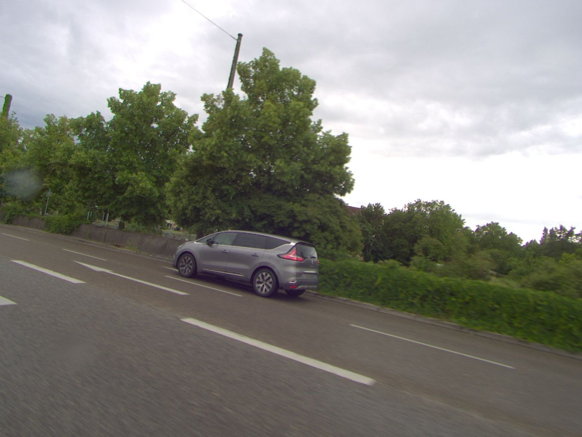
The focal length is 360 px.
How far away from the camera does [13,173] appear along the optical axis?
2569 cm

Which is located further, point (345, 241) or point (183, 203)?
point (183, 203)

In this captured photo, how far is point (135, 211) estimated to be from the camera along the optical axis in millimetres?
20024

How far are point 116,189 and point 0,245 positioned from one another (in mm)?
10198

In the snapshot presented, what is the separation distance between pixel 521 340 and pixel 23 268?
11642 millimetres

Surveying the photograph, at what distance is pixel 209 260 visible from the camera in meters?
10.4

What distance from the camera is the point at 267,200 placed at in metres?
14.4

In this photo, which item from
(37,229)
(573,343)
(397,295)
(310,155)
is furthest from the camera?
(37,229)

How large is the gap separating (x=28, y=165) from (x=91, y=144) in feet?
29.4

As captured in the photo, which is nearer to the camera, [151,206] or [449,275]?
[449,275]

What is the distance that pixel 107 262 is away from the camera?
1168 cm

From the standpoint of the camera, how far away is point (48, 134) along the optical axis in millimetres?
27129

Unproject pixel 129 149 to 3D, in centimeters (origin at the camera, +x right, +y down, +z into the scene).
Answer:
(-1034, -422, 2286)

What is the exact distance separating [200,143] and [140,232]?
761 cm

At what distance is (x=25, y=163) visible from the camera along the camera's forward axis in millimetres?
25741

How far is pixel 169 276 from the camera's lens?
1074 centimetres

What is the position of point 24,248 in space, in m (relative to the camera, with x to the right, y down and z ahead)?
(-9.05, 0.98, 11.97)

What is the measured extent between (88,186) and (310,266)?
16499 millimetres

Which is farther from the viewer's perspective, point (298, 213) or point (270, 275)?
point (298, 213)

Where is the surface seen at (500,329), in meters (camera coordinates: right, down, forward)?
(5.29, 2.69, 9.13)

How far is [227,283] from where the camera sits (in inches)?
440

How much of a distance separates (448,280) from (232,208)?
8.40 m

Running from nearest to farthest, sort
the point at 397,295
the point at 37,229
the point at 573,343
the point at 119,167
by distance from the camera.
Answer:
the point at 573,343 < the point at 397,295 < the point at 119,167 < the point at 37,229
